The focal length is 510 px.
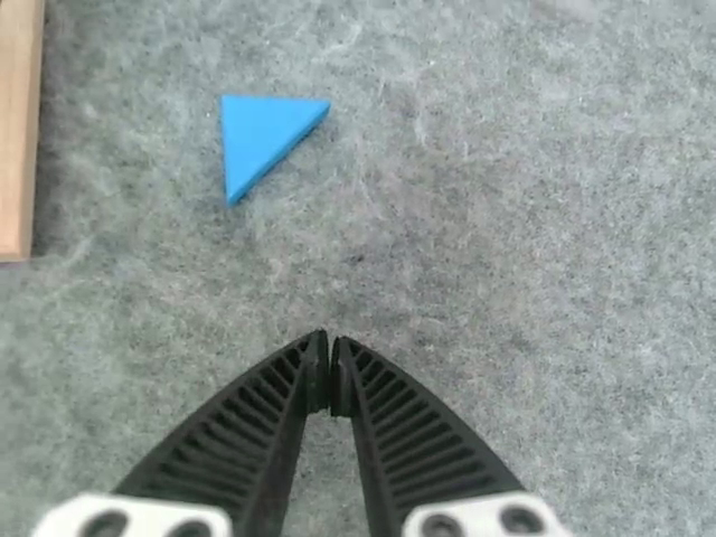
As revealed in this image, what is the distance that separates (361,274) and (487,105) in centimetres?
8.7

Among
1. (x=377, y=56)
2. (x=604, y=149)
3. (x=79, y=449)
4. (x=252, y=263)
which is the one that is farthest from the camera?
(x=604, y=149)

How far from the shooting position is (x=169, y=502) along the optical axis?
3.03 inches

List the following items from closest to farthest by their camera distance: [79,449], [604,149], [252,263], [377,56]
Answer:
[79,449] → [252,263] → [377,56] → [604,149]

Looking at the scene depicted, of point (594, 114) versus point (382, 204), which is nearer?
point (382, 204)

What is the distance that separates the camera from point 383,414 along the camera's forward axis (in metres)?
0.10

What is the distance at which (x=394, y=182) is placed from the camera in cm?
18.0

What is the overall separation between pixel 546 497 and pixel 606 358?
5.6 cm

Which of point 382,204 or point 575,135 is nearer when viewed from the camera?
point 382,204

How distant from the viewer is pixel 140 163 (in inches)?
6.20

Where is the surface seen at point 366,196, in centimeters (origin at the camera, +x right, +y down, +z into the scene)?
(0.5, -2.3, 17.6)

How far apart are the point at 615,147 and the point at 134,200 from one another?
0.19 meters

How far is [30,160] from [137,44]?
52 millimetres

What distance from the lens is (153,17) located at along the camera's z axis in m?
0.17

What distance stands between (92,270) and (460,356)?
0.12 metres

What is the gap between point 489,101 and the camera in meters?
0.20

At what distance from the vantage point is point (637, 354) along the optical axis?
195 mm

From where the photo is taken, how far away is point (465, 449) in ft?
0.30

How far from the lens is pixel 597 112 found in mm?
215

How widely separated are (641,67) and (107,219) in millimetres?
228

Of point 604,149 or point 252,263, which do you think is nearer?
point 252,263

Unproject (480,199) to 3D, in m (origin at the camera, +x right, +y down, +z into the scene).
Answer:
(0.047, -0.023, 0.189)

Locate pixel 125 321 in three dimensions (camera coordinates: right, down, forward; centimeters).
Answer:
(-6.6, 1.7, 14.7)
